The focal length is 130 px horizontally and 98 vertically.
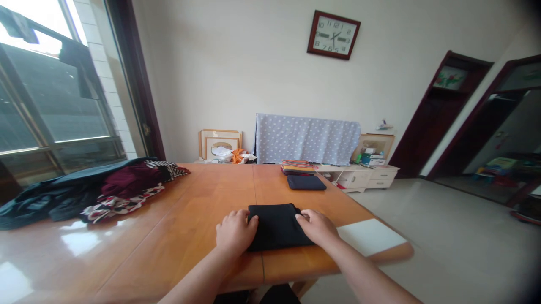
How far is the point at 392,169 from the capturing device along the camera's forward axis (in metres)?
2.038

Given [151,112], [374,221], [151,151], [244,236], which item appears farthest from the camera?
[151,151]

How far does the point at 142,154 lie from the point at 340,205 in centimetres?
182.3

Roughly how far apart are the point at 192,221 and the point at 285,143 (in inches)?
51.70

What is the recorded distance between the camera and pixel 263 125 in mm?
1411

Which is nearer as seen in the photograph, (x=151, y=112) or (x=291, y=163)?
(x=291, y=163)

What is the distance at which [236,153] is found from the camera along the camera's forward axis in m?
1.521

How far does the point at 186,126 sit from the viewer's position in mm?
1527

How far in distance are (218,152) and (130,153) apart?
85.1cm

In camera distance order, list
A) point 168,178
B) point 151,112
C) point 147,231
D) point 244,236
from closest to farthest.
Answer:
point 244,236
point 147,231
point 168,178
point 151,112

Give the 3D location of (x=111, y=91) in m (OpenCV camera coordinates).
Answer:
(-1.297, -0.696, 1.098)

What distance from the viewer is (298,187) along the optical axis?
65.9cm

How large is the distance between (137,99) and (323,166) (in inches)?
81.74

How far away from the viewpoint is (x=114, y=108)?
1.176m

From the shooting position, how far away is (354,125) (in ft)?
5.560

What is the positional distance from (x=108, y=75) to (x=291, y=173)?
167.4 centimetres

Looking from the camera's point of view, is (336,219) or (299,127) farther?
(299,127)

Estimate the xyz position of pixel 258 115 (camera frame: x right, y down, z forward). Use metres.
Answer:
(-0.134, -0.536, 1.346)

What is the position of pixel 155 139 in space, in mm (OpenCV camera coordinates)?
(-1179, -222, 1367)

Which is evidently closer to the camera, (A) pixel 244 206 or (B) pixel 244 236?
(B) pixel 244 236

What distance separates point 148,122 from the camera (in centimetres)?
125.0

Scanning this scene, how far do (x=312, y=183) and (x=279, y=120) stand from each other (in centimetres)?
103.3

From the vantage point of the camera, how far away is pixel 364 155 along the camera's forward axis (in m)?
2.138
